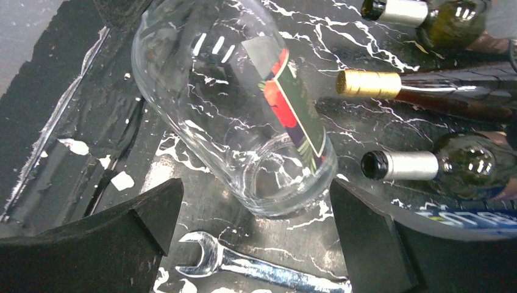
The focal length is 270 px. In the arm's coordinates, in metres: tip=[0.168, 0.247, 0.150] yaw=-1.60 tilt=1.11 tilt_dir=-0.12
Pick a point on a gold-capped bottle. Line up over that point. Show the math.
Gold-capped bottle: at (366, 83)
Spot straight below the gripper: (246, 187)
Offset right in the picture: about 0.138 m
Offset up in the picture: about 0.117 m
Picture right, in the arm's axes = (cos(yaw), sin(yaw)) = (cos(-1.60), sin(-1.60)) = (-0.029, -1.000)
Picture up, in the arm's axes = (-sin(yaw), cos(yaw)) = (1.000, -0.029)
Move = offset right * picture right + offset up * picture up = 0.138 * (-0.029, -1.000) + 0.117 * (1.000, -0.029) = (0.113, -0.141) m
Goal = tip + move = (0.168, 0.247) + (0.113, -0.141) = (0.281, 0.106) m
Length of the move = sqrt(0.113^2 + (-0.141)^2) = 0.181 m
Already lined up (within 0.02 m)? 0.181 >= 0.02, so no
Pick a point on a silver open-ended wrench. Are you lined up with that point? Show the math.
Silver open-ended wrench: at (262, 268)
Spot straight below the gripper: (246, 187)
Offset right in the picture: about 0.035 m
Offset up in the picture: about -0.073 m
Picture right, in the arm's axes = (cos(yaw), sin(yaw)) = (cos(-1.60), sin(-1.60)) = (-0.029, -1.000)
Picture up, in the arm's axes = (-sin(yaw), cos(yaw)) = (1.000, -0.029)
Move = offset right * picture right + offset up * picture up = 0.035 * (-0.029, -1.000) + (-0.073) * (1.000, -0.029) = (-0.074, -0.033) m
Goal = tip + move = (0.168, 0.247) + (-0.074, -0.033) = (0.094, 0.214) m
Length of the move = sqrt((-0.074)^2 + (-0.033)^2) = 0.081 m
Lined up (within 0.02 m)? 0.081 >= 0.02, so no
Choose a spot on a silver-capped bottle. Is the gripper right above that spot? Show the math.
Silver-capped bottle: at (399, 165)
Spot straight below the gripper: (246, 187)
Offset right in the picture: about 0.152 m
Offset up in the picture: about 0.026 m
Picture right, in the arm's axes = (cos(yaw), sin(yaw)) = (cos(-1.60), sin(-1.60)) = (-0.029, -1.000)
Picture up, in the arm's axes = (-sin(yaw), cos(yaw)) = (1.000, -0.029)
Move = offset right * picture right + offset up * picture up = 0.152 * (-0.029, -1.000) + 0.026 * (1.000, -0.029) = (0.022, -0.153) m
Goal = tip + move = (0.168, 0.247) + (0.022, -0.153) = (0.190, 0.094) m
Length of the move = sqrt(0.022^2 + (-0.153)^2) = 0.155 m
Lined up (within 0.02 m)? 0.155 >= 0.02, so no
